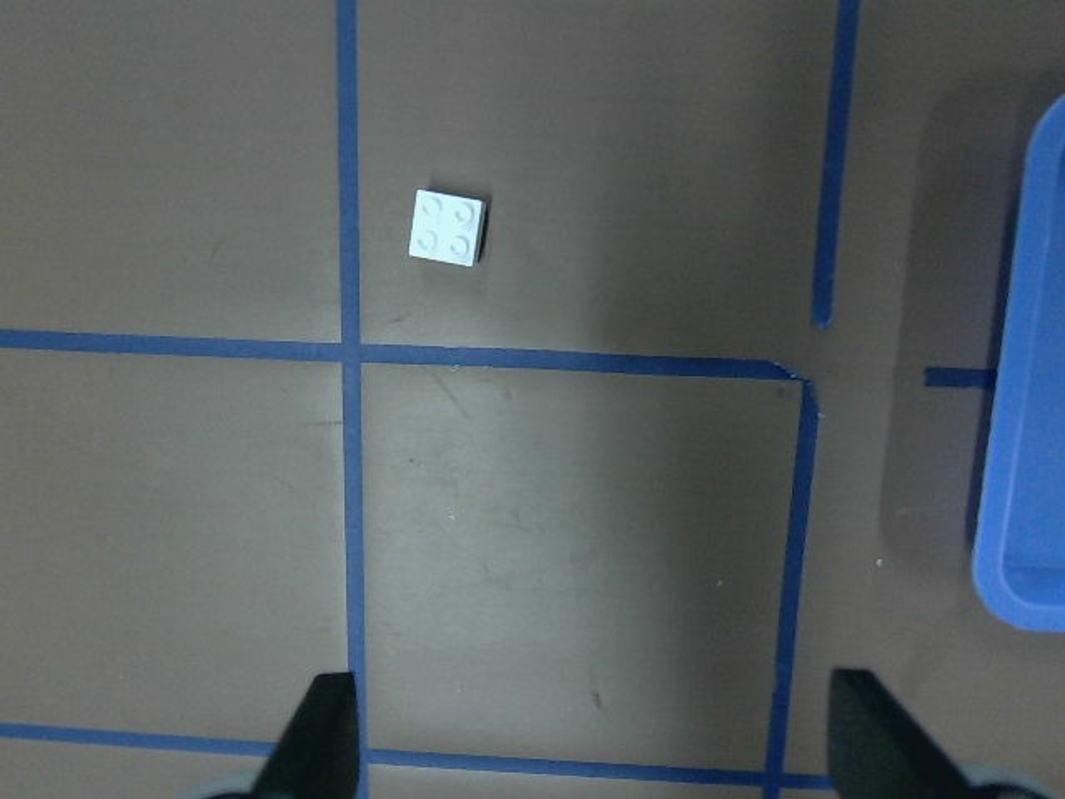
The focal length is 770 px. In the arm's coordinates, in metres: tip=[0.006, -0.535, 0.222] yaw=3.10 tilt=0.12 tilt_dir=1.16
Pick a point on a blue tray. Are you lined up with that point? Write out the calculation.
Blue tray: pixel (1019, 556)
Going straight down, the gripper lands at: (580, 422)
Error right in the picture ≈ 0.221 m
Error up in the picture ≈ -0.071 m
Picture right, in the arm's axes = (cos(yaw), sin(yaw)) = (cos(3.10), sin(3.10)) = (-0.999, 0.042)
Picture up, in the arm's axes = (-sin(yaw), cos(yaw)) = (-0.042, -0.999)
Move = error right * picture right + error up * picture up = 0.221 * (-0.999, 0.042) + (-0.071) * (-0.042, -0.999) = (-0.218, 0.080) m
Target = tip + move = (0.006, -0.535) + (-0.218, 0.080) = (-0.212, -0.455) m
Distance to move = sqrt((-0.218)^2 + 0.080^2) = 0.232 m
Lined up (within 0.02 m)? 0.232 >= 0.02, so no
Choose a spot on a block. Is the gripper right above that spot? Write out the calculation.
Block: pixel (450, 223)
Going straight down, the gripper lands at: (580, 422)
Error right in the picture ≈ -0.062 m
Error up in the picture ≈ 0.096 m
Picture right, in the arm's axes = (cos(yaw), sin(yaw)) = (cos(3.10), sin(3.10)) = (-0.999, 0.042)
Picture up, in the arm's axes = (-sin(yaw), cos(yaw)) = (-0.042, -0.999)
Move = error right * picture right + error up * picture up = -0.062 * (-0.999, 0.042) + 0.096 * (-0.042, -0.999) = (0.058, -0.099) m
Target = tip + move = (0.006, -0.535) + (0.058, -0.099) = (0.064, -0.634) m
Distance to move = sqrt(0.058^2 + (-0.099)^2) = 0.115 m
Lined up (within 0.02 m)? 0.115 >= 0.02, so no
